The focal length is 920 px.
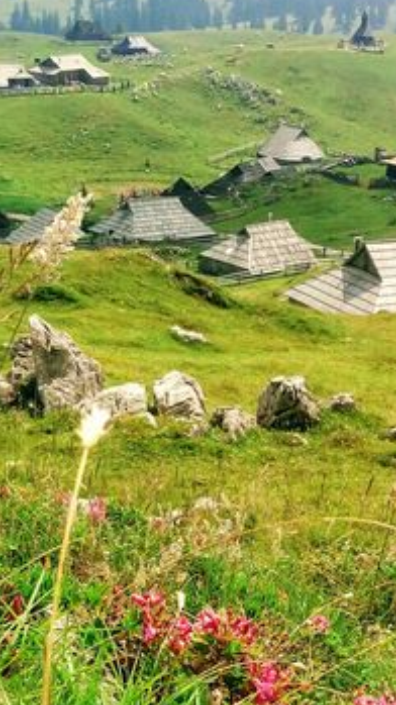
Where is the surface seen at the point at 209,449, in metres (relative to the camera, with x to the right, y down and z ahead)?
(0.23, 1.93, 18.29)

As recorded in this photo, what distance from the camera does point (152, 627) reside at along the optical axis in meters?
3.68

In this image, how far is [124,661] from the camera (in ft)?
12.3

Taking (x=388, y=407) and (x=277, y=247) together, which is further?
(x=277, y=247)

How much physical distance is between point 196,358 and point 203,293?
382 inches

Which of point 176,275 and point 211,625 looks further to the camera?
point 176,275

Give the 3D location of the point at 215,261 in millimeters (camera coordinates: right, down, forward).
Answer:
(1530, -7144, 77154)

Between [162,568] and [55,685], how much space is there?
1.33m

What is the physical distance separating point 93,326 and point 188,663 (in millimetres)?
29637

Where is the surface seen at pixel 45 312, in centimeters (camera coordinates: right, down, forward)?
(-532, -131, 3392)

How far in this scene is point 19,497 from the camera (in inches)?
248

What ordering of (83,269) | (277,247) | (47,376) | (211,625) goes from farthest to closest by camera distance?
(277,247)
(83,269)
(47,376)
(211,625)

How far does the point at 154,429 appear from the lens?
62.4 feet

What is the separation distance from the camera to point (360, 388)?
92.1 ft

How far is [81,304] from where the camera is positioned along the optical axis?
35723mm

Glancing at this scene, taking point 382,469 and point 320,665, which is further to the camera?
point 382,469

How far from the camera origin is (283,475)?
16.5m

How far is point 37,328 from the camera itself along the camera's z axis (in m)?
22.2

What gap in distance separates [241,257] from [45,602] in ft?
236

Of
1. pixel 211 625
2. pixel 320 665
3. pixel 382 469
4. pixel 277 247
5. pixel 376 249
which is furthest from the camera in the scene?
pixel 277 247

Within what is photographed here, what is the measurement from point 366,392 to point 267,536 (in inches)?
737

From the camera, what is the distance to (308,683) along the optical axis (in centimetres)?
344

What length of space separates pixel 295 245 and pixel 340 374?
1940 inches
